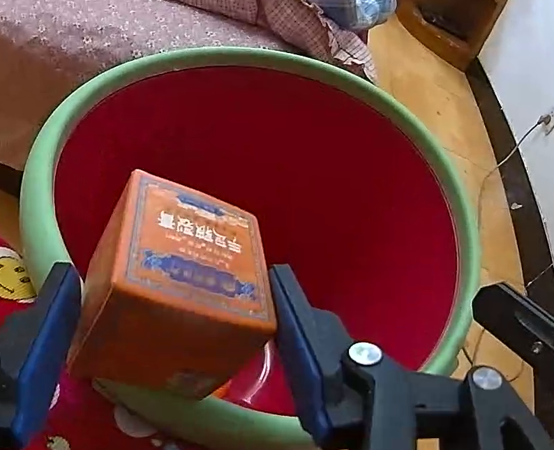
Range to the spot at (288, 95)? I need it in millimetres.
Around 291 millimetres

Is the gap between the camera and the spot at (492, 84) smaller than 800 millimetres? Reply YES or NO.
NO

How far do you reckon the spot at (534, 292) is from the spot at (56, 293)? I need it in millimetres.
Around 1372 millimetres

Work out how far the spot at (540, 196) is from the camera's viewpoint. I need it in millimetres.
Around 1277 millimetres

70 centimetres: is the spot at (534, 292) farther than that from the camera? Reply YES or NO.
YES

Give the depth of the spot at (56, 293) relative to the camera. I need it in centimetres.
Around 9.3 centimetres

